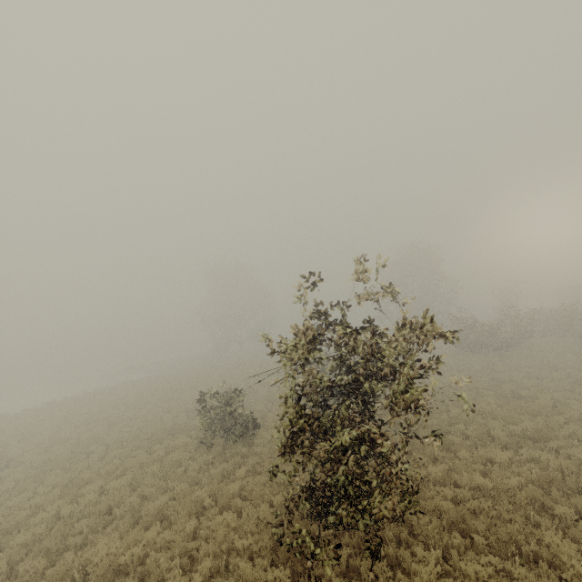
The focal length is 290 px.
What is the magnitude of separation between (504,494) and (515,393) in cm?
1014

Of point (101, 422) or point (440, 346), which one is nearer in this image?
point (101, 422)

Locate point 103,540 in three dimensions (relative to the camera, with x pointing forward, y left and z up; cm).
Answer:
(805, 520, -691)

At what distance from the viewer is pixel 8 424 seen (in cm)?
2330

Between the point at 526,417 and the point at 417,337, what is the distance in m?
11.5

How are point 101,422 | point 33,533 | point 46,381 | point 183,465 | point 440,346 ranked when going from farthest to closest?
point 46,381 > point 440,346 > point 101,422 > point 183,465 > point 33,533

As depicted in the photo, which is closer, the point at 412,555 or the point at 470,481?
the point at 412,555

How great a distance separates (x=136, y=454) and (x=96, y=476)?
2.12m

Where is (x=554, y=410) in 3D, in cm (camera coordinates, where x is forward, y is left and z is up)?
(1385, -1253, -569)

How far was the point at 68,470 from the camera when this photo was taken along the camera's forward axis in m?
13.8

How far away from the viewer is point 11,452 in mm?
16766

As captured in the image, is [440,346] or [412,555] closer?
[412,555]

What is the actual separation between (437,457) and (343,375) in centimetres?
745

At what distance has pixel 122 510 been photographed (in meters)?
9.84

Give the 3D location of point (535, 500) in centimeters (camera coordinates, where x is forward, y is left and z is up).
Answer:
(775, -651, -559)

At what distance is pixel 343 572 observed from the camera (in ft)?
22.4

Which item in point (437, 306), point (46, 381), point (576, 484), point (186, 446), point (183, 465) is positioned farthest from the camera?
point (46, 381)

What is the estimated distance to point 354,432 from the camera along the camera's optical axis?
5.66 meters

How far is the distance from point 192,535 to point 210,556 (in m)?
1.50
